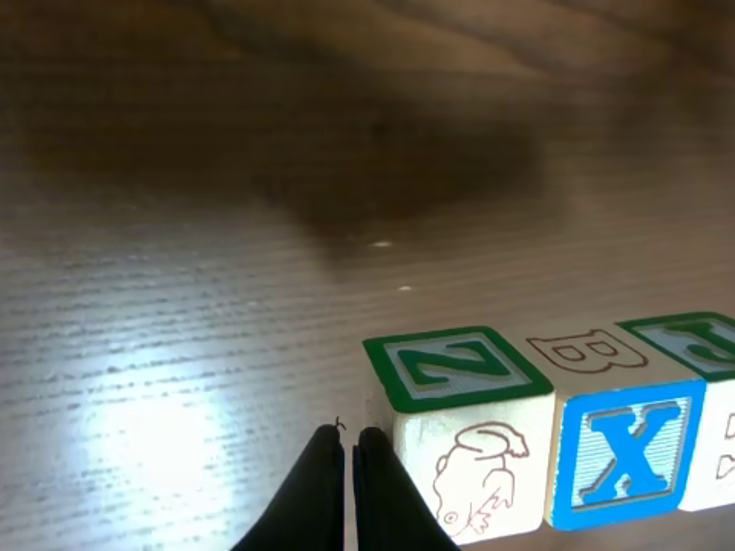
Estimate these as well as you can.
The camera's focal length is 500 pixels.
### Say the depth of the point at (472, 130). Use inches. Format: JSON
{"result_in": 6.3}

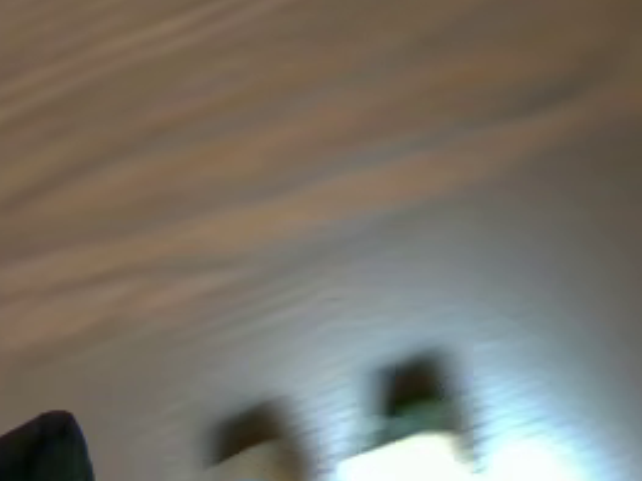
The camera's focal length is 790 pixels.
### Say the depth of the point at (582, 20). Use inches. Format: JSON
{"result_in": 9.5}

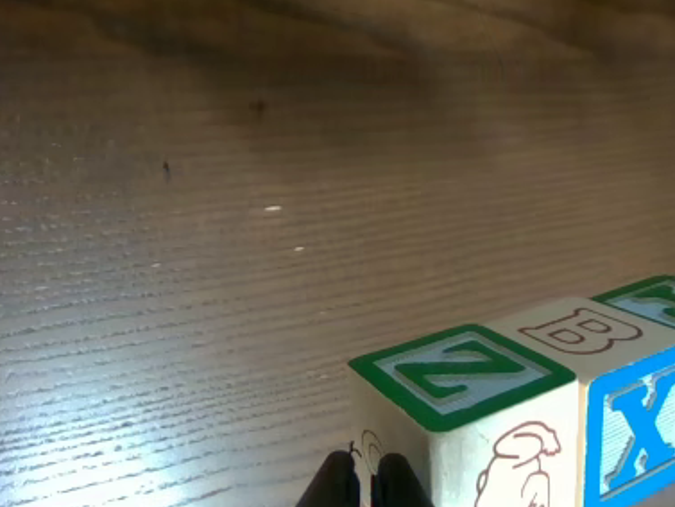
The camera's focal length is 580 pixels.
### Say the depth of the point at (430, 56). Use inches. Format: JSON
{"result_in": 8.9}

